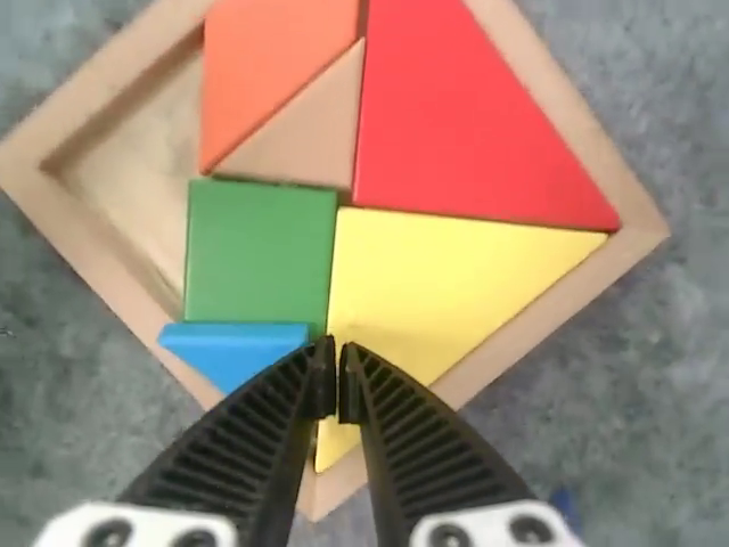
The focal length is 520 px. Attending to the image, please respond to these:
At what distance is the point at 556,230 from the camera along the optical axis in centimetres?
13.1

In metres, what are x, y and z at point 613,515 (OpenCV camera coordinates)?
(0.077, 0.075, 0.156)

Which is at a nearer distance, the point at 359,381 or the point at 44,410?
the point at 359,381

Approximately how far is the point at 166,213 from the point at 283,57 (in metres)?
0.049

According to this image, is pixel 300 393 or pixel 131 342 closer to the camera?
pixel 300 393

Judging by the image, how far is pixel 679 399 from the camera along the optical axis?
0.153m

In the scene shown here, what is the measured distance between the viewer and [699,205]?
14.6cm

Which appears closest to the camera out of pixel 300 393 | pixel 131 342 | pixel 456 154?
pixel 300 393

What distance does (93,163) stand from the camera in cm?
13.1

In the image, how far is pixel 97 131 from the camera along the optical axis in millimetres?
127

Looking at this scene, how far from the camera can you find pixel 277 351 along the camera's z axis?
12.5 cm

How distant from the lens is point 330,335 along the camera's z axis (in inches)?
4.99

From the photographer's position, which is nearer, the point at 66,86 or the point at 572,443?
the point at 66,86

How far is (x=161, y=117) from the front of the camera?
130mm

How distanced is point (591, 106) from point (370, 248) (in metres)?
0.072

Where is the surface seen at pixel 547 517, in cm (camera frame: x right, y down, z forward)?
(2.7, 3.6, 7.4)

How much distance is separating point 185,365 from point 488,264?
81 millimetres

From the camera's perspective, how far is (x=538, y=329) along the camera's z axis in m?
0.137

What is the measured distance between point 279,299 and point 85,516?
0.218ft

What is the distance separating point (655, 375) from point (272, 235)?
0.384 feet

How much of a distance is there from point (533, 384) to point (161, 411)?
0.108m

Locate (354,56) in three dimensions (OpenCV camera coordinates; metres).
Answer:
(-0.001, -0.050, 0.122)

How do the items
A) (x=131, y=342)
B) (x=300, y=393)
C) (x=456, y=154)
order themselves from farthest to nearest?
(x=131, y=342) → (x=456, y=154) → (x=300, y=393)
